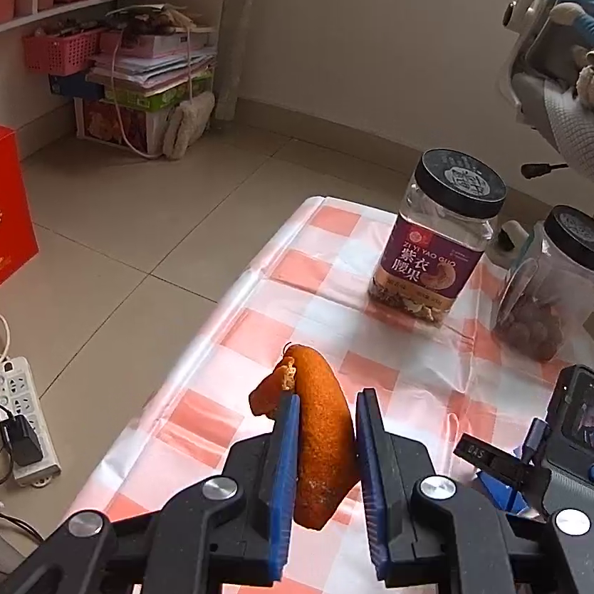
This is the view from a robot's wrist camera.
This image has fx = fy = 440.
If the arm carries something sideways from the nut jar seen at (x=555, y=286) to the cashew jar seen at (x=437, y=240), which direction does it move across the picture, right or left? left
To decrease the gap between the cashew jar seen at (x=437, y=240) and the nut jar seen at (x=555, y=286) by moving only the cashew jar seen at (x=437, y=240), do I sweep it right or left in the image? right
